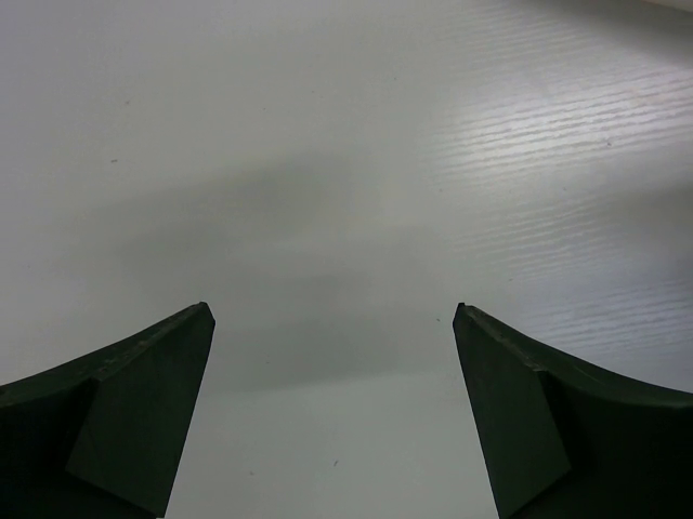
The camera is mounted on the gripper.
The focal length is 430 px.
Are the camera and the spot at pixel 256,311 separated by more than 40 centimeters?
nope

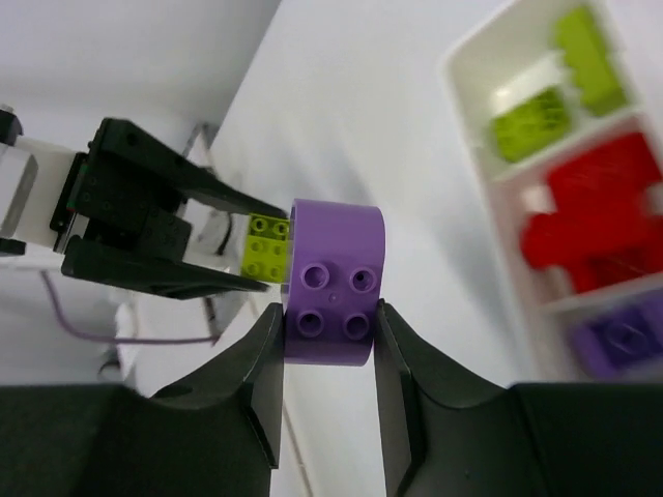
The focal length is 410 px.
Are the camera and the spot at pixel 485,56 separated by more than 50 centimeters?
nope

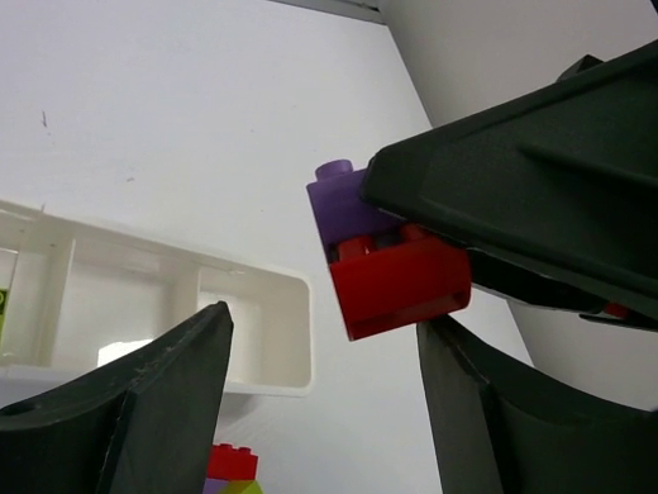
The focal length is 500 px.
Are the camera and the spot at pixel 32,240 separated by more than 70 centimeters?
nope

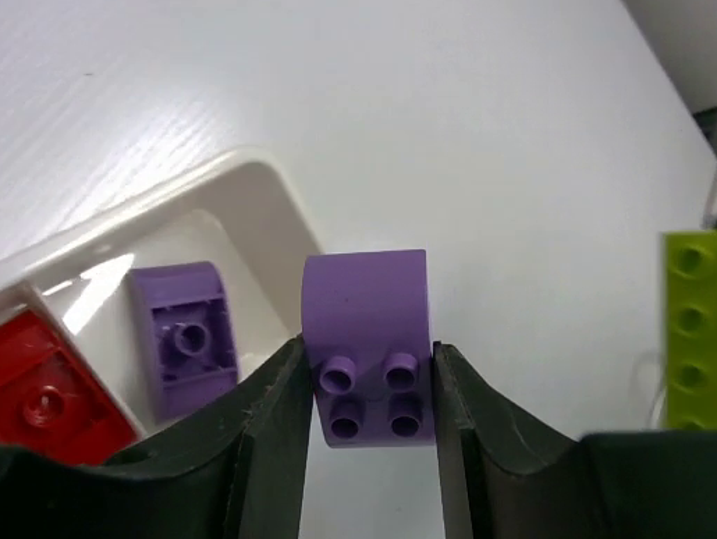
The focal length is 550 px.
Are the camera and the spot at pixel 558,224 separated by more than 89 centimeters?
nope

